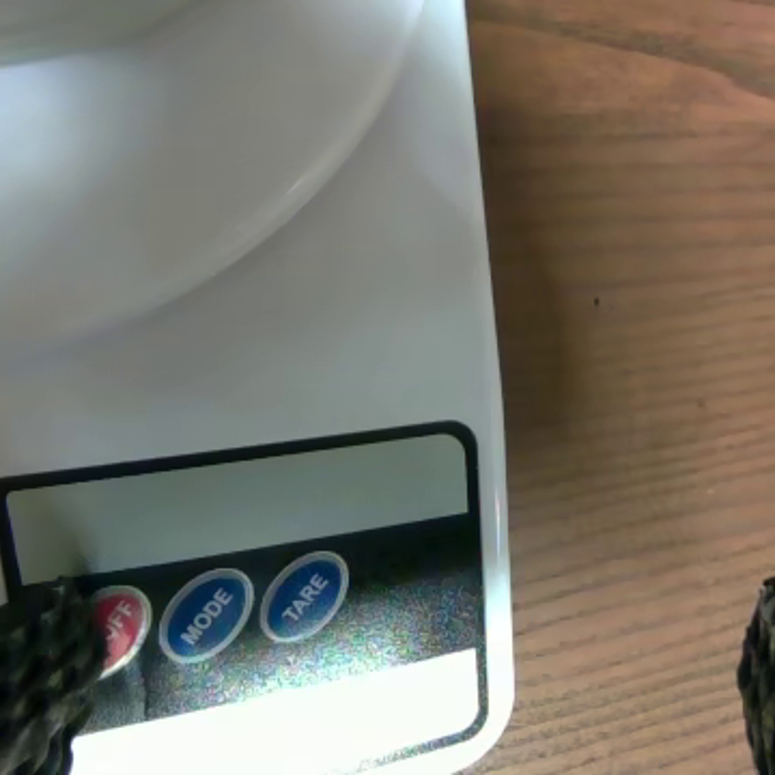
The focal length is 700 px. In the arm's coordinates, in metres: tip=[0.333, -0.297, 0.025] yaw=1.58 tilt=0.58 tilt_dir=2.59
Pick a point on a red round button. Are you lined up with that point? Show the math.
Red round button: at (121, 625)
Spot straight below the gripper: (389, 605)
Offset right in the image ≈ -0.039 m
Offset up in the image ≈ 0.000 m
Image right, in the arm's axes = (cos(yaw), sin(yaw)) = (cos(1.58), sin(1.58)) = (-0.009, 1.000)
Image up, in the arm's axes = (-sin(yaw), cos(yaw)) = (-1.000, -0.009)
Move = offset right × image right + offset up × image up = -0.039 × (-0.009, 1.000) + 0.000 × (-1.000, -0.009) = (0.000, -0.039) m
Target = tip + move = (0.333, -0.297) + (0.000, -0.039) = (0.333, -0.336) m
Distance to move = √(0.000² + (-0.039)²) = 0.039 m
Lined up (within 0.02 m)? 0.039 ≥ 0.02, so no
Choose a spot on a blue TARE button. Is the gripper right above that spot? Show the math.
Blue TARE button: at (302, 597)
Spot straight below the gripper: (389, 605)
Offset right in the image ≈ -0.014 m
Offset up in the image ≈ 0.002 m
Image right, in the arm's axes = (cos(yaw), sin(yaw)) = (cos(1.58), sin(1.58)) = (-0.009, 1.000)
Image up, in the arm's axes = (-sin(yaw), cos(yaw)) = (-1.000, -0.009)
Move = offset right × image right + offset up × image up = -0.014 × (-0.009, 1.000) + 0.002 × (-1.000, -0.009) = (-0.002, -0.014) m
Target = tip + move = (0.333, -0.297) + (-0.002, -0.014) = (0.331, -0.311) m
Distance to move = √((-0.002)² + (-0.014)²) = 0.014 m
Lined up (within 0.02 m)? 0.014 < 0.02, so yes
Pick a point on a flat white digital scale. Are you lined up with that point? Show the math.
Flat white digital scale: at (377, 369)
Spot straight below the gripper: (389, 605)
Offset right in the image ≈ -0.004 m
Offset up in the image ≈ 0.037 m
Image right, in the arm's axes = (cos(yaw), sin(yaw)) = (cos(1.58), sin(1.58)) = (-0.009, 1.000)
Image up, in the arm's axes = (-sin(yaw), cos(yaw)) = (-1.000, -0.009)
Move = offset right × image right + offset up × image up = -0.004 × (-0.009, 1.000) + 0.037 × (-1.000, -0.009) = (-0.037, -0.004) m
Target = tip + move = (0.333, -0.297) + (-0.037, -0.004) = (0.296, -0.301) m
Distance to move = √((-0.037)² + (-0.004)²) = 0.037 m
Lined up (within 0.02 m)? 0.037 ≥ 0.02, so no
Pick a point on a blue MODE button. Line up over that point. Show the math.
Blue MODE button: at (209, 614)
Spot straight below the gripper: (389, 605)
Offset right in the image ≈ -0.027 m
Offset up in the image ≈ 0.000 m
Image right, in the arm's axes = (cos(yaw), sin(yaw)) = (cos(1.58), sin(1.58)) = (-0.009, 1.000)
Image up, in the arm's axes = (-sin(yaw), cos(yaw)) = (-1.000, -0.009)
Move = offset right × image right + offset up × image up = -0.027 × (-0.009, 1.000) + 0.000 × (-1.000, -0.009) = (0.000, -0.027) m
Target = tip + move = (0.333, -0.297) + (0.000, -0.027) = (0.333, -0.324) m
Distance to move = √(0.000² + (-0.027)²) = 0.027 m
Lined up already (within 0.02 m)? 0.027 ≥ 0.02, so no
